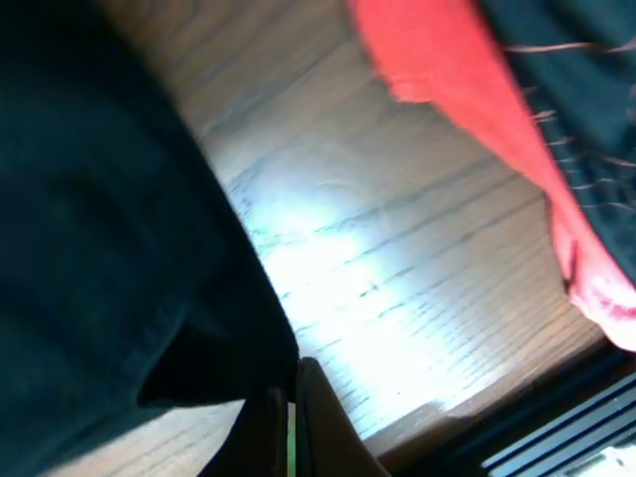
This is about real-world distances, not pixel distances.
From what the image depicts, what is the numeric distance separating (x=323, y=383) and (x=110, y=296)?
117 mm

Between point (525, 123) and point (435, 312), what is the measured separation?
9.3 cm

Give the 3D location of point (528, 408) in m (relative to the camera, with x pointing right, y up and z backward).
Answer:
(0.119, -0.097, -0.252)

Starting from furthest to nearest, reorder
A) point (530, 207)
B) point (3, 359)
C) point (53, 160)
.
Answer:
point (530, 207)
point (3, 359)
point (53, 160)

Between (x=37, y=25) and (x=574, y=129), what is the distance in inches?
6.26

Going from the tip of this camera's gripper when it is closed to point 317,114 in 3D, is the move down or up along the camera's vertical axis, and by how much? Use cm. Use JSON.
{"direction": "up", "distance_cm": 7.6}

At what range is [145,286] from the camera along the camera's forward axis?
0.545 feet

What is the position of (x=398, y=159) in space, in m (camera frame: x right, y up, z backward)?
(0.029, 0.029, -0.160)

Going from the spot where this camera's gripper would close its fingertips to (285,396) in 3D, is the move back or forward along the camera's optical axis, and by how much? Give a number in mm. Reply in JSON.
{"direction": "back", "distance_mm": 18}

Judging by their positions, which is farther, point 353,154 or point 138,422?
point 138,422

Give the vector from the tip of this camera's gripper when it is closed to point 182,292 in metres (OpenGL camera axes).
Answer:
(-0.048, 0.013, -0.076)

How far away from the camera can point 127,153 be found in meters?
0.139

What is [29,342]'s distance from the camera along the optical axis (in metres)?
0.162

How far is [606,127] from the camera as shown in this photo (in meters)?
0.130

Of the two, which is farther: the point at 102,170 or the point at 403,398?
the point at 403,398

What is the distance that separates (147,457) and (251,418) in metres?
0.165

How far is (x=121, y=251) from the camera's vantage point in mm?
157

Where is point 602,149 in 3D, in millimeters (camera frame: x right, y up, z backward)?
(86, 27, -135)

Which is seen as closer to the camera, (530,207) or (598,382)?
(530,207)

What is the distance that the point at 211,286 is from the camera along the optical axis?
0.172 metres

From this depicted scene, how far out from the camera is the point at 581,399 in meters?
0.244

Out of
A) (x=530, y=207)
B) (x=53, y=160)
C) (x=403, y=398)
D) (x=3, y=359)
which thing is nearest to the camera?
(x=53, y=160)

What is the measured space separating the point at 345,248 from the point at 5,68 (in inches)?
4.99

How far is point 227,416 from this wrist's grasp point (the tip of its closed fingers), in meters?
0.121

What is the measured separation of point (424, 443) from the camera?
253 millimetres

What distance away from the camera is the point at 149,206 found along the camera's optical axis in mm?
151
